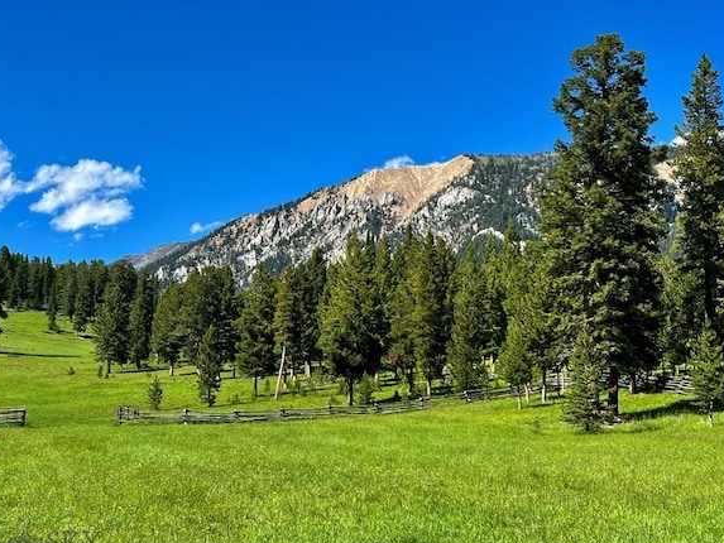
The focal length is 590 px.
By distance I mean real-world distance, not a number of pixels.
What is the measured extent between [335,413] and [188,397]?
25815 mm

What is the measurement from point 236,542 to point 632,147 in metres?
29.7

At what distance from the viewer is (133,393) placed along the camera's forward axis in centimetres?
6606

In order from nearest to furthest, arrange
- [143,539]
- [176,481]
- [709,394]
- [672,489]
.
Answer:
[143,539], [672,489], [176,481], [709,394]

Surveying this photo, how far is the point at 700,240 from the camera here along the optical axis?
118 ft

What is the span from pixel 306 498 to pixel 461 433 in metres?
17.5

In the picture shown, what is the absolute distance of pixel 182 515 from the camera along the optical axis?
46.3 feet

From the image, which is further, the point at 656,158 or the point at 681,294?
the point at 681,294

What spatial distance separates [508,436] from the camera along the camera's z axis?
29997mm

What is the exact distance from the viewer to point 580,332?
105 ft

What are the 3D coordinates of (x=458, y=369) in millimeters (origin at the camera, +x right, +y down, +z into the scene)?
(9131, 9345, 56124)

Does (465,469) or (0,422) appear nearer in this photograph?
(465,469)

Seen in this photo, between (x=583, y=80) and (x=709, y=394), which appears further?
(x=583, y=80)

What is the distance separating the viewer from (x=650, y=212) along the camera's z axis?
32.3 m

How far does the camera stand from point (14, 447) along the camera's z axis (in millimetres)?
26334

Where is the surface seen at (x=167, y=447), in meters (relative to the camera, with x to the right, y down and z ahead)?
(-9.11, 8.25, 27.30)

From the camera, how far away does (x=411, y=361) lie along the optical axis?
201 ft

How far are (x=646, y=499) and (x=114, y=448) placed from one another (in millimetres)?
21824

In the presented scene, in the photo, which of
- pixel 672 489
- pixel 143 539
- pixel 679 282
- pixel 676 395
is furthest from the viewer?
pixel 679 282

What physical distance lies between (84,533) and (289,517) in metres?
4.50

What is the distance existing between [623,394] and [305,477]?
32747 millimetres

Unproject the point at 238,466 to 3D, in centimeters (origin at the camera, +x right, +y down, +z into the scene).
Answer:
(-455, 718, 2150)

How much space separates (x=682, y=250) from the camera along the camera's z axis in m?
37.5
